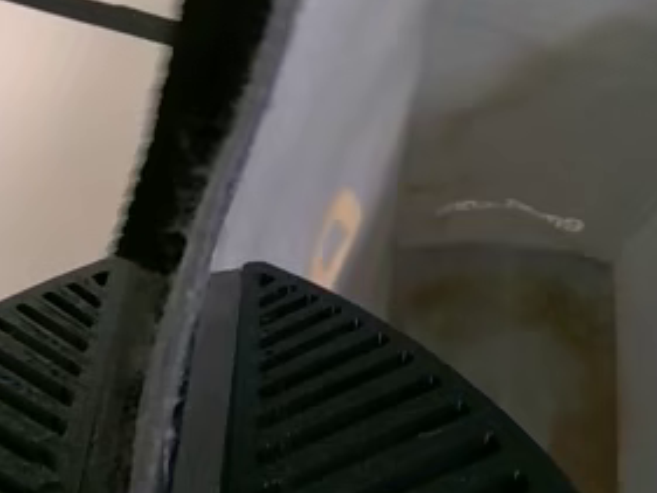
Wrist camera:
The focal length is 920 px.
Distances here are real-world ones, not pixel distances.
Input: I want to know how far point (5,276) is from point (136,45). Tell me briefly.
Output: About 16.2 cm apart.
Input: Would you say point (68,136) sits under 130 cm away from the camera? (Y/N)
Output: Y
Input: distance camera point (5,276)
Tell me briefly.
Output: Somewhere near 48.9 cm.
